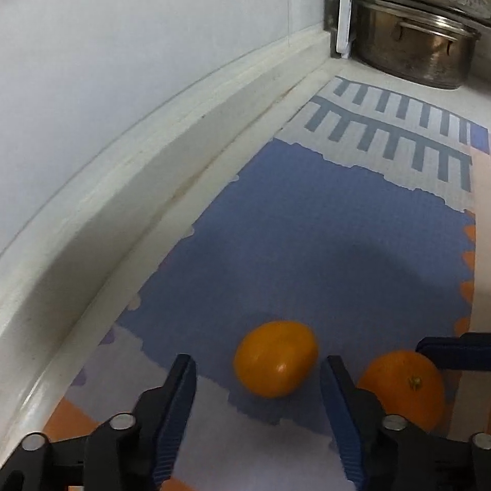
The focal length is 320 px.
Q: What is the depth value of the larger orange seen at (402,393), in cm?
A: 10.9 centimeters from the camera.
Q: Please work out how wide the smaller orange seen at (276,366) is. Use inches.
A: It measures about 1.2 inches.
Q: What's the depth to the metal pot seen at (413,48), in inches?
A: 11.8 inches or so.
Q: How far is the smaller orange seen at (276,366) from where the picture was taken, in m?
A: Around 0.125 meters.
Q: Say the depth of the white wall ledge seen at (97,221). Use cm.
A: Depth: 15.7 centimeters.
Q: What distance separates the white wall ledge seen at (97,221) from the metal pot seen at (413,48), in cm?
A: Straight line: 43.4 centimeters.
